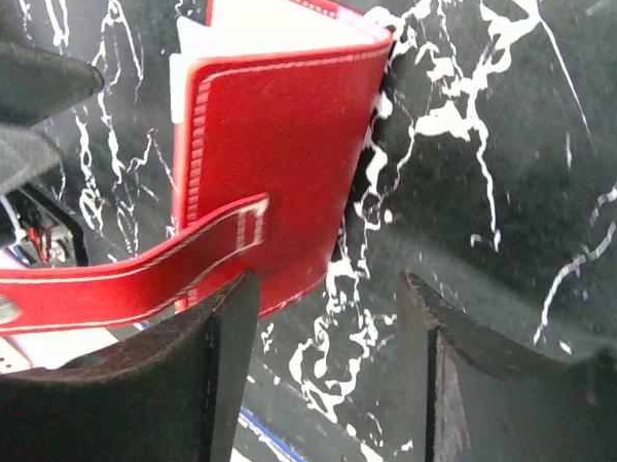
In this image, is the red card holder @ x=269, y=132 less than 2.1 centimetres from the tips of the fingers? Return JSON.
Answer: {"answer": false}
